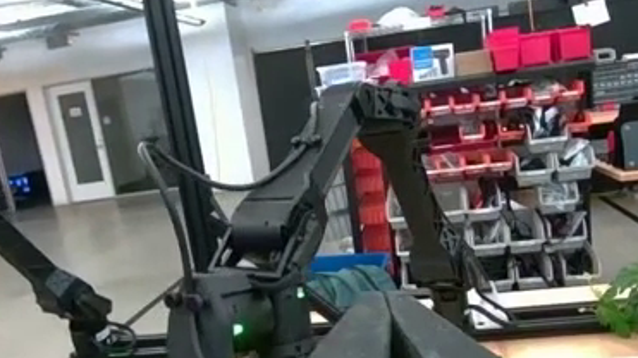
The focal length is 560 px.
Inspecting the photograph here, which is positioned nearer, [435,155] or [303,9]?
[435,155]

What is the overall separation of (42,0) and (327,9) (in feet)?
8.21

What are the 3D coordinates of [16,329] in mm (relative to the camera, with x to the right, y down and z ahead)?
(-1922, 958, 3501)

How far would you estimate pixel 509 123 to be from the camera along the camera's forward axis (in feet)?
8.15

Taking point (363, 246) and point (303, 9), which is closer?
point (363, 246)

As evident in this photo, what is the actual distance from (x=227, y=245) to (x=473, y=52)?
87.34 inches

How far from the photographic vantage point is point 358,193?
3.06 meters

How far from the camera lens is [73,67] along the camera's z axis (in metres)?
5.24

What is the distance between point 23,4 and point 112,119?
1181mm

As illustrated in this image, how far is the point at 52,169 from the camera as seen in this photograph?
5260mm

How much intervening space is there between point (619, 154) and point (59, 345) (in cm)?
308.5

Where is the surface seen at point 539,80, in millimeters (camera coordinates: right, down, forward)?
(950, -422, 2424)

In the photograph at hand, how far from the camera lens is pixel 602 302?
74.7cm

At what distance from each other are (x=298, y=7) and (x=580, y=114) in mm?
3462

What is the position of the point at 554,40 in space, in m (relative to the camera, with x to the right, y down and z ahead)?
(1.002, -0.584, 2.397)

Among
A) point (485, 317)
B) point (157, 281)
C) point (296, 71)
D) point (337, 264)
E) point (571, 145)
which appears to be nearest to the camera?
point (485, 317)

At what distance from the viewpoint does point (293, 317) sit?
46.2 cm

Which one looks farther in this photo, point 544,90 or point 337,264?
point 337,264

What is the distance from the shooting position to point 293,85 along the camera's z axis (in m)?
5.12

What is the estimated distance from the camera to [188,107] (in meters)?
0.85

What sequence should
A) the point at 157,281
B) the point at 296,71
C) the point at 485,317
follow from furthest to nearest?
the point at 296,71 → the point at 157,281 → the point at 485,317

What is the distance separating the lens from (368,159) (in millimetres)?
2974
